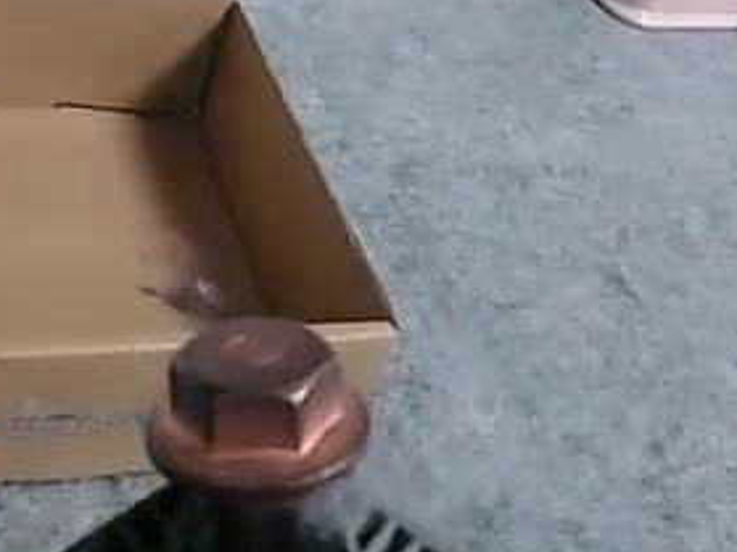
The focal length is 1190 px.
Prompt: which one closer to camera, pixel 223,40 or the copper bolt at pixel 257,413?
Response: The copper bolt at pixel 257,413 is in front.

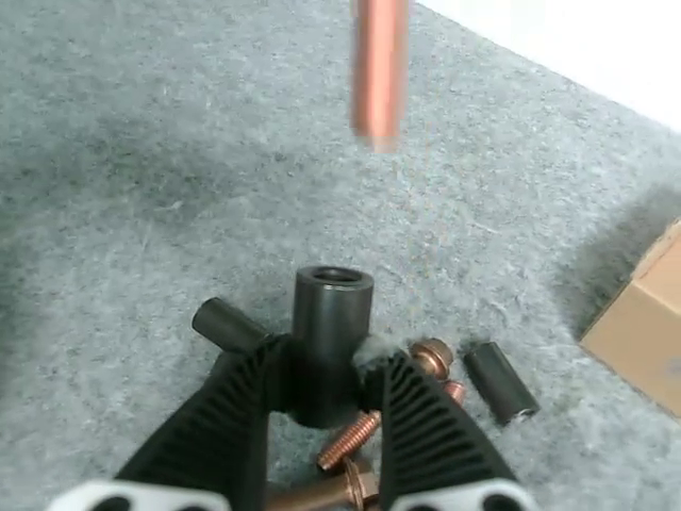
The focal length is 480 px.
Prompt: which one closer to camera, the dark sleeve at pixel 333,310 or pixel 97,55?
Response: The dark sleeve at pixel 333,310 is in front.

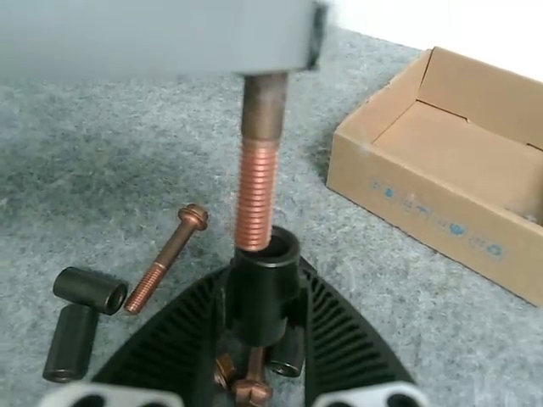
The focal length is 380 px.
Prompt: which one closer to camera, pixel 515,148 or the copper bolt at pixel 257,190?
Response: The copper bolt at pixel 257,190 is in front.

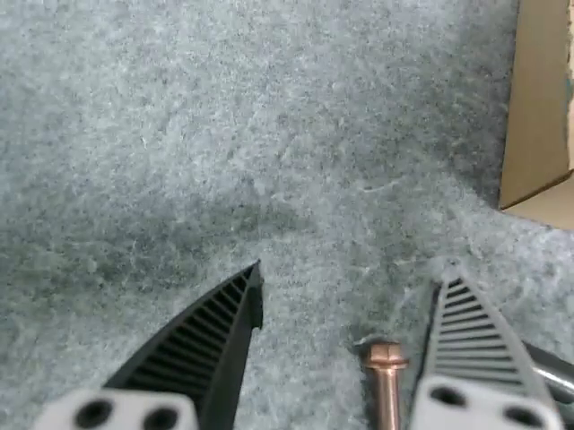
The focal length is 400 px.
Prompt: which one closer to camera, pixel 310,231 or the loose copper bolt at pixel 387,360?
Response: The loose copper bolt at pixel 387,360 is in front.

